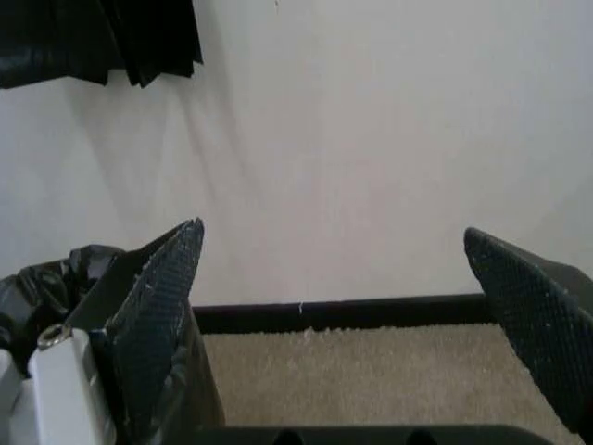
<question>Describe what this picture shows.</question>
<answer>A gripper with two dark textured fingers is in front of a pale wall with a dark baseboard, with a bin lined in black plastic at the left and something black hanging at the top left.</answer>
<question>Quick sanity check: the point seen at <56, 277> more than 20 centimetres out from the camera?</question>
<answer>Yes</answer>
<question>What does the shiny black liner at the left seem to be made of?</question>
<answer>Thin plastic</answer>
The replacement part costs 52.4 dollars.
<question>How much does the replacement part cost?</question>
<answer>The replacement part costs 52.4 dollars.</answer>
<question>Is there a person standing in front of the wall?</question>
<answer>No, there isn't.</answer>
